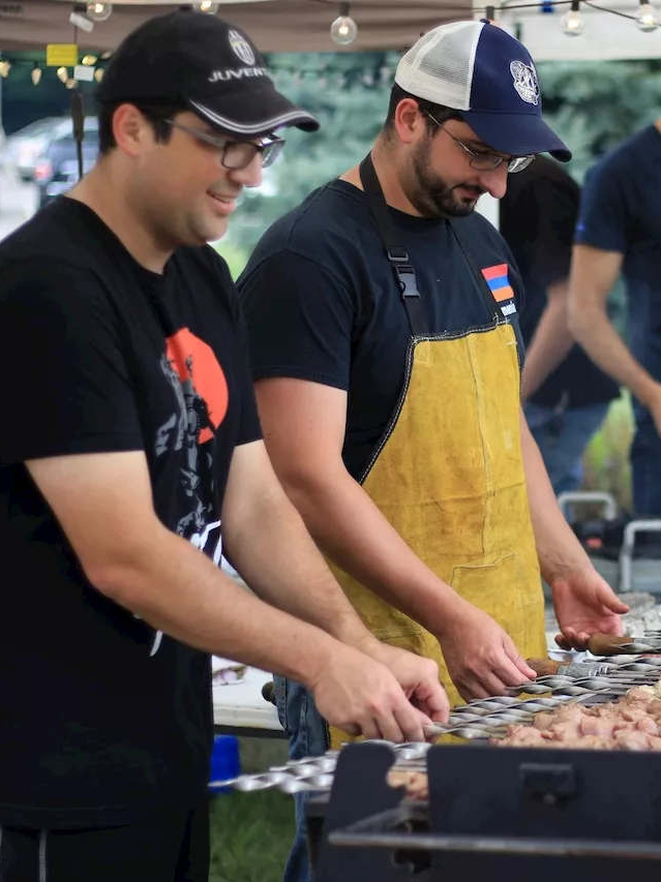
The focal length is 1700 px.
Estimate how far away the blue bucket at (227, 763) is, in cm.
507.0
